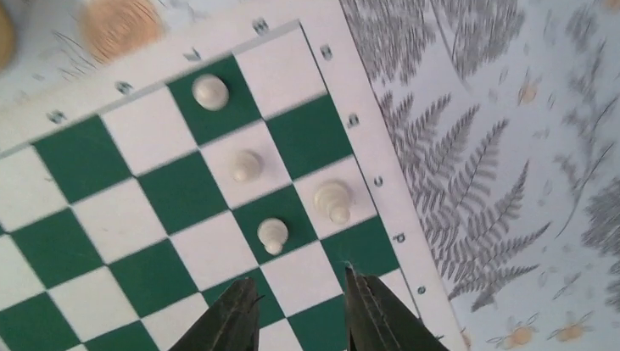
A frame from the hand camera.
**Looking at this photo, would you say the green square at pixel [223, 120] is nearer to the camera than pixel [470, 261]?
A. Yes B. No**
A. Yes

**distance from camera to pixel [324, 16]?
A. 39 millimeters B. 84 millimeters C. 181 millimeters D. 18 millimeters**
C. 181 millimeters

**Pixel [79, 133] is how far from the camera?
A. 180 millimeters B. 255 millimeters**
A. 180 millimeters

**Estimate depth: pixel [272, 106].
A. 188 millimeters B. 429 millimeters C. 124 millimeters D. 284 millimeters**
A. 188 millimeters

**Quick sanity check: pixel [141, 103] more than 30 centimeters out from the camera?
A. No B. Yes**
A. No

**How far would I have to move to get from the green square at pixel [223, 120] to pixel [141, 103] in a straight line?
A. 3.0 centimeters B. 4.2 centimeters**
B. 4.2 centimeters

